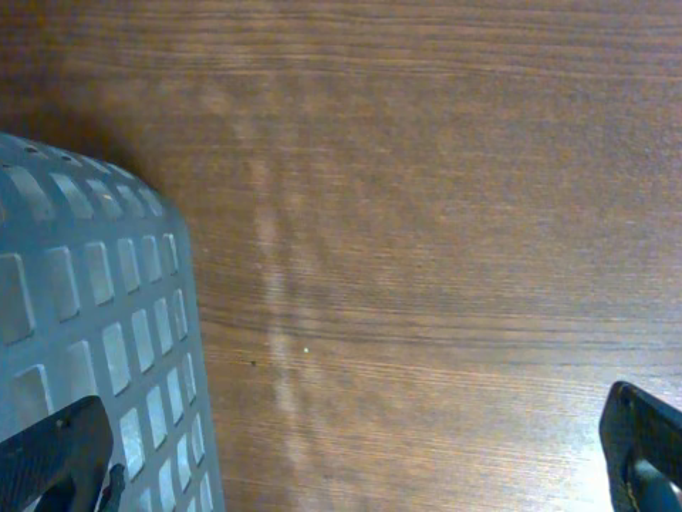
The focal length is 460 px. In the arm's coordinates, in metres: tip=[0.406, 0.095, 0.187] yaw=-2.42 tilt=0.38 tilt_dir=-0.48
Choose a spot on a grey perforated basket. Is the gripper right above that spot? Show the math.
Grey perforated basket: at (46, 317)
Where the gripper would land: (388, 278)
Gap right in the image ≈ -0.103 m
Gap up in the image ≈ 0.008 m, after correcting for the viewing angle (in raw pixels, the point is below the landing spot)
Image right, in the arm's axes = (cos(yaw), sin(yaw)) = (cos(-2.42), sin(-2.42)) = (-0.751, -0.661)
Image up, in the arm's axes = (-sin(yaw), cos(yaw)) = (0.661, -0.751)
Move = gap right × image right + gap up × image up = -0.103 × (-0.751, -0.661) + 0.008 × (0.661, -0.751) = (0.083, 0.062) m
Goal = tip + move = (0.406, 0.095) + (0.083, 0.062) = (0.489, 0.157) m
Length of the move = √(0.083² + 0.062²) = 0.104 m
Lined up (within 0.02 m)? 0.104 ≥ 0.02, so no
